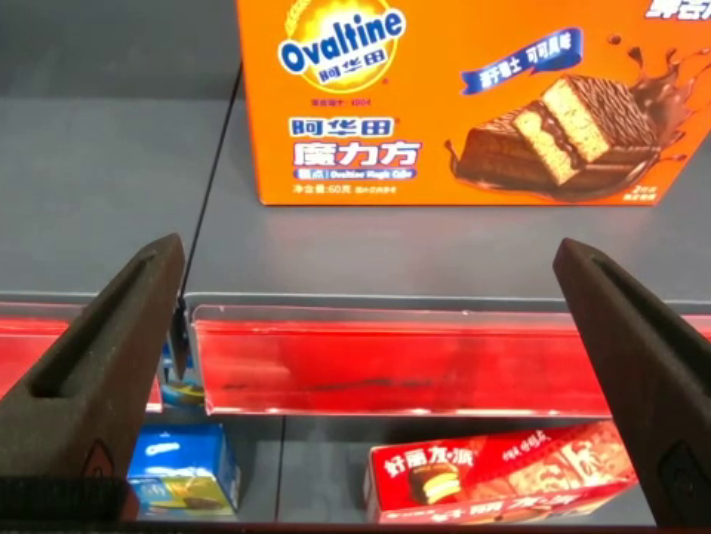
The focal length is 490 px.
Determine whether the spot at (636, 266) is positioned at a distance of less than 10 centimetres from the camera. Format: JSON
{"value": false}
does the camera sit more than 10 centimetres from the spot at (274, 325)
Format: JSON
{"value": true}
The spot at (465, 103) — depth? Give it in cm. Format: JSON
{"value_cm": 18.3}
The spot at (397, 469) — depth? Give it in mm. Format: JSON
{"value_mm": 448}
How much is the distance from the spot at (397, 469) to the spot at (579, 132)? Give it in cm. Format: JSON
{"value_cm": 35.1}
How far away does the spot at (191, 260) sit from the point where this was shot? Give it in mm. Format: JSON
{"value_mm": 199}
